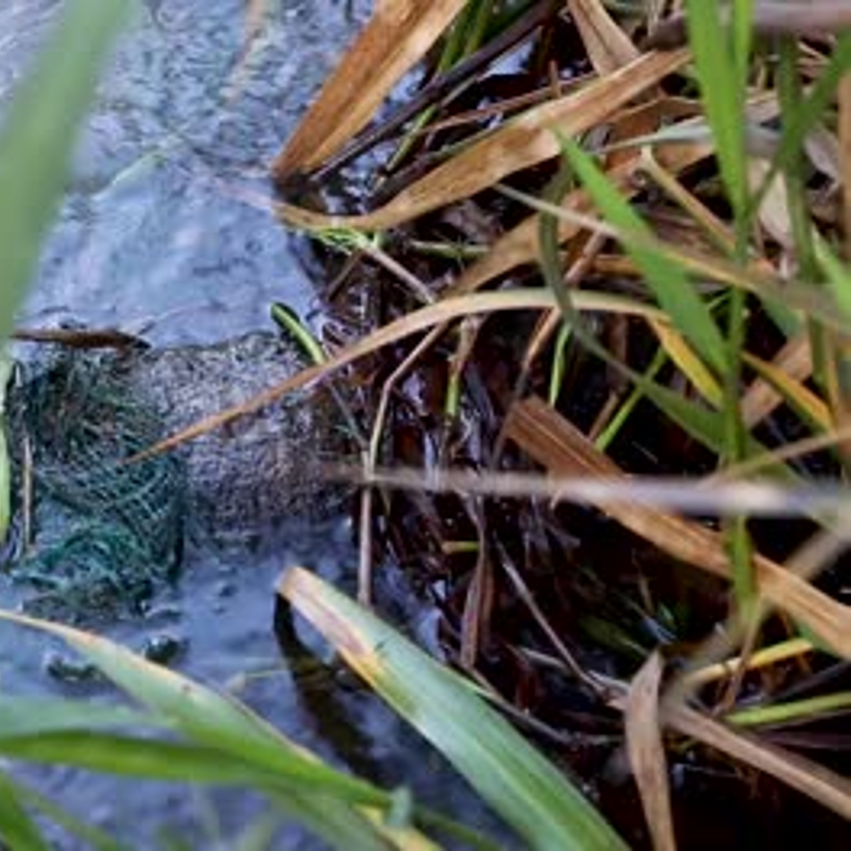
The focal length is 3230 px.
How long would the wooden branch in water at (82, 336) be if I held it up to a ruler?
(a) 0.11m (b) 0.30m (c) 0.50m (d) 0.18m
(a) 0.11m

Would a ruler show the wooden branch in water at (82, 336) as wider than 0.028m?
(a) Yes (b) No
(b) No

